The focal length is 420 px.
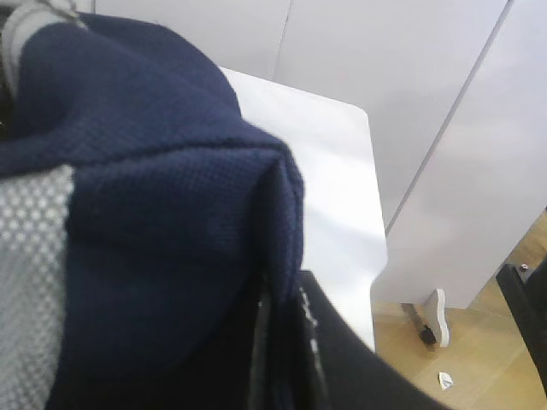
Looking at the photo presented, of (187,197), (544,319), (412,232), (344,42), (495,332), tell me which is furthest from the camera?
(495,332)

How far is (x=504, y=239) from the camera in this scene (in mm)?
1286

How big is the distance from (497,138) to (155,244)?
111.4 cm

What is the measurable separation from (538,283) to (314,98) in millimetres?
462

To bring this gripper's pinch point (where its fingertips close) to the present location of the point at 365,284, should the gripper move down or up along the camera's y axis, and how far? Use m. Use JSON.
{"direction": "down", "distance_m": 0.058}

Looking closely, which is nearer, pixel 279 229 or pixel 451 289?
pixel 279 229

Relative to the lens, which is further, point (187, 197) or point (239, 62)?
point (239, 62)

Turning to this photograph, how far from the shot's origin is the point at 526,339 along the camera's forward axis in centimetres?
42.9

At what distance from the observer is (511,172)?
3.630 ft

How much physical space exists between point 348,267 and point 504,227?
1.028 m

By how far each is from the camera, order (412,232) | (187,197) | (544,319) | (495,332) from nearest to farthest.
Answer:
(187,197) < (544,319) < (412,232) < (495,332)

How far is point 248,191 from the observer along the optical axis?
0.093 m

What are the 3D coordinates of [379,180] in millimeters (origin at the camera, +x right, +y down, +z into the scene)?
(279, -28, 1108)

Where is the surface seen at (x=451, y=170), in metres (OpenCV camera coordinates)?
(0.459, -0.054, 1.092)

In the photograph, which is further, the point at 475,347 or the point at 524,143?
the point at 475,347

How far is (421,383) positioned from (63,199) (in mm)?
1452

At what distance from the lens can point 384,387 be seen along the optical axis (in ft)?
0.216

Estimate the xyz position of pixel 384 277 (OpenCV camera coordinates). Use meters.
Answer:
(0.359, 0.281, 1.375)

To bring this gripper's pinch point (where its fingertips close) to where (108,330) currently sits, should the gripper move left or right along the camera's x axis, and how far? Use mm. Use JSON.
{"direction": "left", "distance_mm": 36}

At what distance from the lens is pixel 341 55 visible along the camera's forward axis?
2.969 feet

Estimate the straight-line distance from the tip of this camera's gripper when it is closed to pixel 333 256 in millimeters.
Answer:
314

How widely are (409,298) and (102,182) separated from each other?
152.5 centimetres

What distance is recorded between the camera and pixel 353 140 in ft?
2.178

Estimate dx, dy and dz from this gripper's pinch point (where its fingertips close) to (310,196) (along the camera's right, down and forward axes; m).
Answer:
(0.042, -0.026, 0.384)

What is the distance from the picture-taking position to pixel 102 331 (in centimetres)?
8.7

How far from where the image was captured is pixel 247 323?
87 millimetres

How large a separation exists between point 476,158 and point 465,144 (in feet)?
0.193
